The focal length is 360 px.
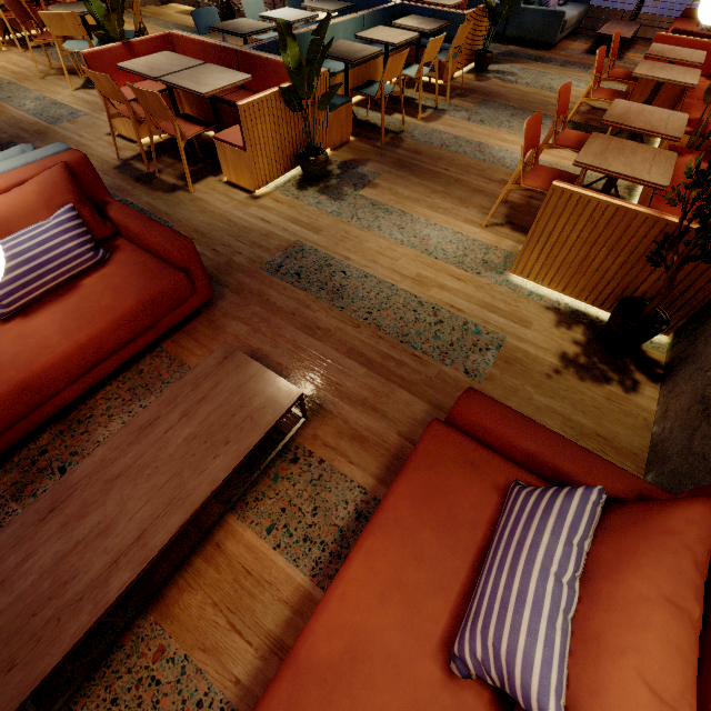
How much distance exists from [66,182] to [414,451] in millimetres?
2596

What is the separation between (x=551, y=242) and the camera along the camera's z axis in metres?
2.63

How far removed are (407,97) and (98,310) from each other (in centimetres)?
556

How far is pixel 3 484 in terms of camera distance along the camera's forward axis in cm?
190

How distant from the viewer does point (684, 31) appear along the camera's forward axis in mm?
6156

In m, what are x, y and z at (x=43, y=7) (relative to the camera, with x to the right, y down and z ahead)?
(-5.50, -6.15, 6.27)

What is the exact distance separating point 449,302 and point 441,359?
575mm

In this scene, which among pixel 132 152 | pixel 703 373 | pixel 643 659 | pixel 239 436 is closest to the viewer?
pixel 643 659

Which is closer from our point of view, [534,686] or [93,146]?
[534,686]

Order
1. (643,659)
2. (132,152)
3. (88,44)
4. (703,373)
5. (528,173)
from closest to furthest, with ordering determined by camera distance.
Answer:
(643,659) → (703,373) → (528,173) → (132,152) → (88,44)

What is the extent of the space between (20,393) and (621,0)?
3082cm

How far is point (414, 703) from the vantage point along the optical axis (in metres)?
1.10

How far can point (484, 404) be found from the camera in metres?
1.59

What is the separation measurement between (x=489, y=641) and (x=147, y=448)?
62.7 inches

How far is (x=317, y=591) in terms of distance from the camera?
1649 millimetres

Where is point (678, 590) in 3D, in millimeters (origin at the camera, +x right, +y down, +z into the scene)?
(886, 645, 976)

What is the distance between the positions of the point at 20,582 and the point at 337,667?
4.14 ft

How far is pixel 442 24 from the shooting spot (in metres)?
5.12

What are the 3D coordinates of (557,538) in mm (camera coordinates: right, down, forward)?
(640, 580, 1128)

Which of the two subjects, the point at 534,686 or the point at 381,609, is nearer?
the point at 534,686

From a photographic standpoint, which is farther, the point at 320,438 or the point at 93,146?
the point at 93,146

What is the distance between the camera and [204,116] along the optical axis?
14.4 feet

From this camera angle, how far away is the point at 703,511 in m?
1.08
